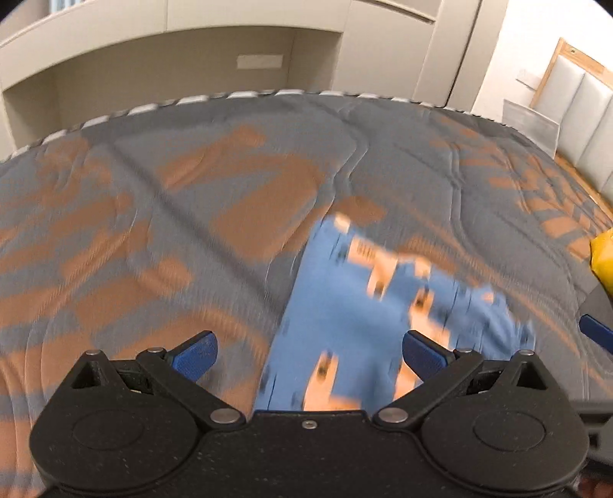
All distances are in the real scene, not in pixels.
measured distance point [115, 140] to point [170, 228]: 29 centimeters
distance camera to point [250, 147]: 41 centimeters
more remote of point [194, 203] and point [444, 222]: point [444, 222]
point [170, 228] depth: 28 centimeters
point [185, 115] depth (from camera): 47 centimeters
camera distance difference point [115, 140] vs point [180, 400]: 33 centimeters
